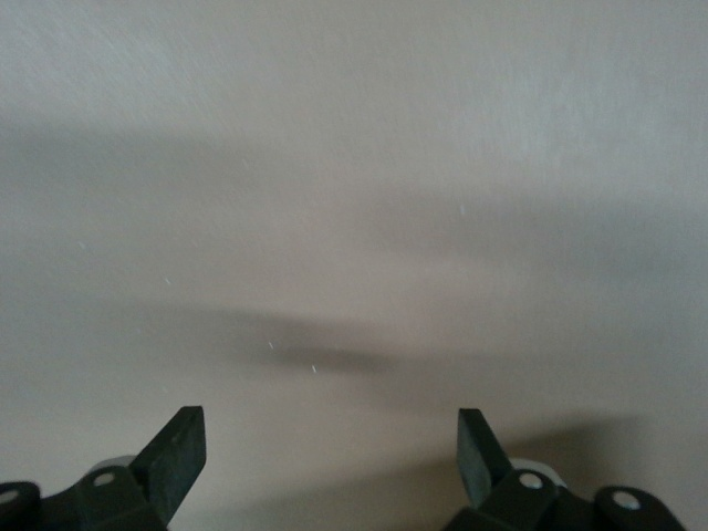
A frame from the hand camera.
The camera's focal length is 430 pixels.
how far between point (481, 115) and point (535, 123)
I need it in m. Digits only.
0.025
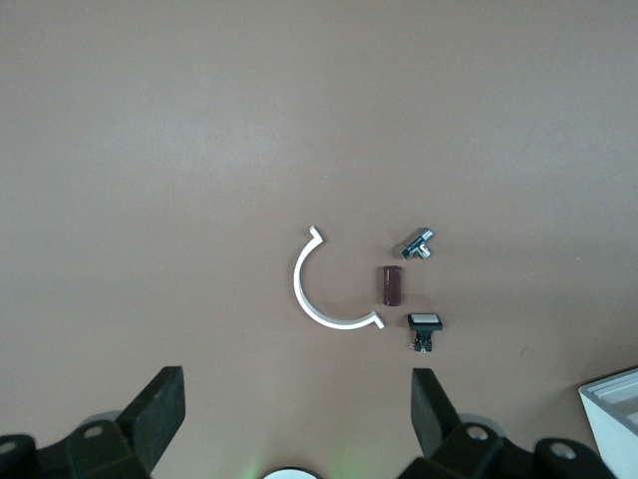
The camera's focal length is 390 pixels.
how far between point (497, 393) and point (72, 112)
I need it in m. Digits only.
0.849
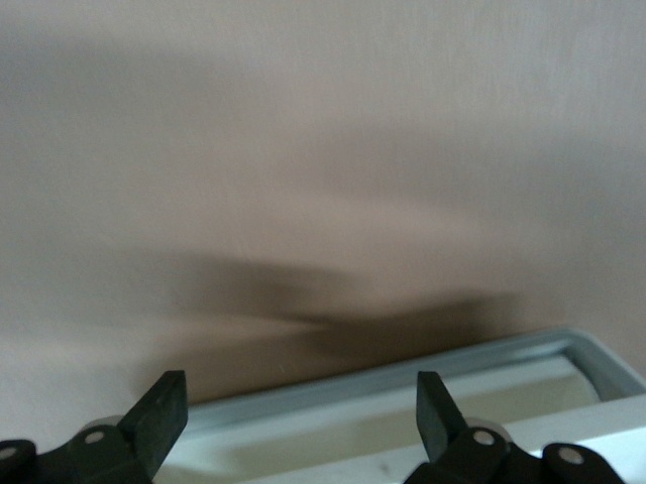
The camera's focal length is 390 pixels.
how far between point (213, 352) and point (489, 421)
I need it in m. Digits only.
0.149
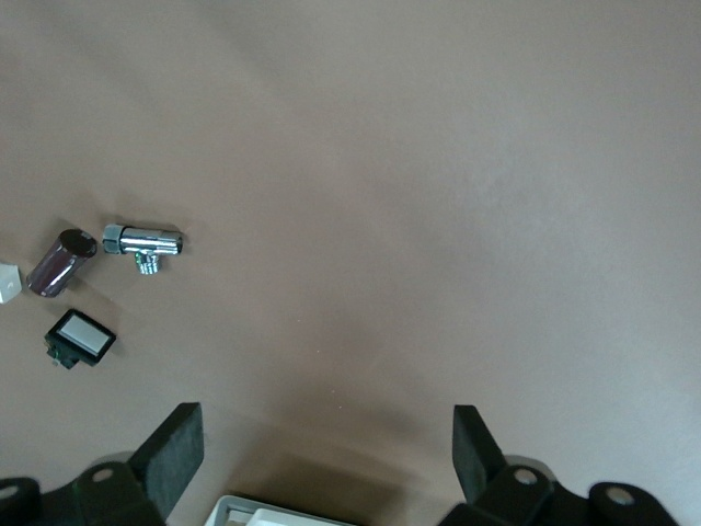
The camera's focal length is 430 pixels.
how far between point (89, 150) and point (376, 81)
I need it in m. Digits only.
0.222
